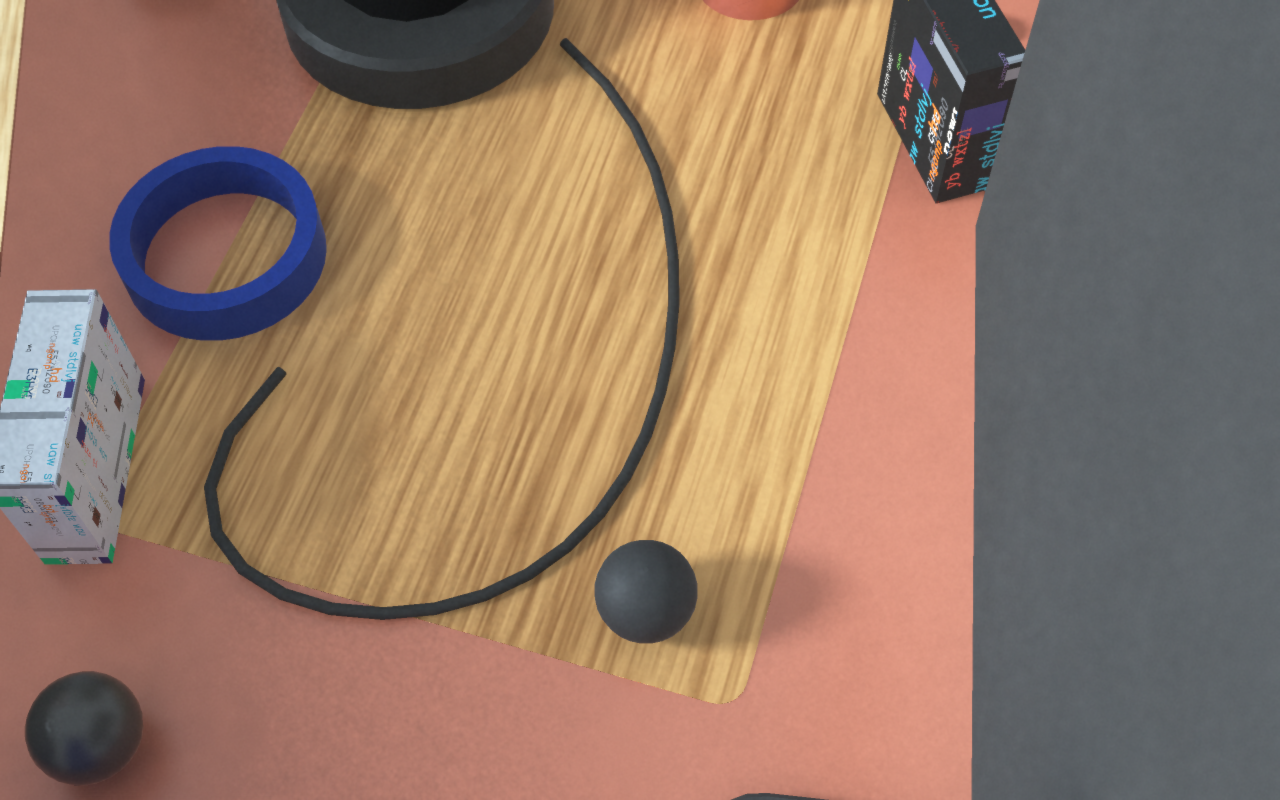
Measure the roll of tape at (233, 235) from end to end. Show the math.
Physical span ~ 9.4 cm
Endpoints: (126, 289), (313, 196)
Span in pixels = sqrt((313 - 126)**2 + (289 - 196)**2) = 209 px
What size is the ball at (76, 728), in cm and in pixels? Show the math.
Physical span ~ 4.2 cm
Endpoints: (25, 728), (142, 728)
Span in pixels = 142 - 25 = 117 px
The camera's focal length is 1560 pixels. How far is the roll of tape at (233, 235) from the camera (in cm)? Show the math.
Distance from the camera = focal length * physical span / span in pixels = 1560 * 9.4 / 209 = 70.2 cm
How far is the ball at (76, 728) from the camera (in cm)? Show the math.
Distance from the camera = focal length * physical span / span in pixels = 1560 * 4.2 / 117 = 56.0 cm
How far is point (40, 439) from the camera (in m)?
0.604
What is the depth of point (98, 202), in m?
0.756
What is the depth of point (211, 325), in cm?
70.2
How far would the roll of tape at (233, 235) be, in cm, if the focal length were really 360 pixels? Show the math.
Distance from the camera = focal length * physical span / span in pixels = 360 * 9.4 / 209 = 16.2 cm
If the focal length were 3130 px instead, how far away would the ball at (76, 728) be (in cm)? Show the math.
Distance from the camera = focal length * physical span / span in pixels = 3130 * 4.2 / 117 = 112.4 cm
